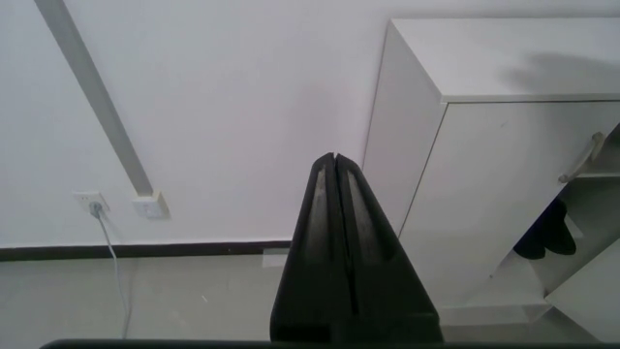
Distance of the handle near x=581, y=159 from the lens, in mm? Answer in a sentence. Looking through the camera, the handle near x=581, y=159 is about 394mm away.
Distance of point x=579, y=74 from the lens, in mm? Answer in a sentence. Looking through the camera, point x=579, y=74 is about 348mm away.
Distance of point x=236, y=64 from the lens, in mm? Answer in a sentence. Looking through the camera, point x=236, y=64 is about 539mm away.
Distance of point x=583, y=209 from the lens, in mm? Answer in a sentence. Looking through the camera, point x=583, y=209 is about 649mm away.
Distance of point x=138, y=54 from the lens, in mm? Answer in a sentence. Looking through the camera, point x=138, y=54 is about 520mm away.
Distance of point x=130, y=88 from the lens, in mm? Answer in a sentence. Looking through the camera, point x=130, y=88 is about 562mm away.
